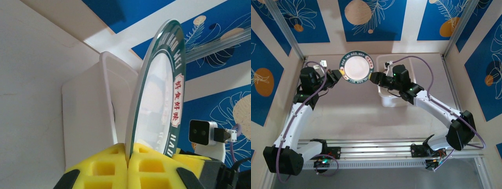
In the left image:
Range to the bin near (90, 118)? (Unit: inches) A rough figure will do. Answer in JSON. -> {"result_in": 14}
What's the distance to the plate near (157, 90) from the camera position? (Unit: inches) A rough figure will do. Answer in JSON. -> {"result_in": 6}
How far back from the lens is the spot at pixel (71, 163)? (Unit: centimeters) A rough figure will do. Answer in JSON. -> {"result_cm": 38}
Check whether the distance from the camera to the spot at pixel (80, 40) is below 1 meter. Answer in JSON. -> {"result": true}
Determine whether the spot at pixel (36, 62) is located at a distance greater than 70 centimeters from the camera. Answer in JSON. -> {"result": false}
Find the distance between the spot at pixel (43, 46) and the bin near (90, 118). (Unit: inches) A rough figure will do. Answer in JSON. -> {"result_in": 10}
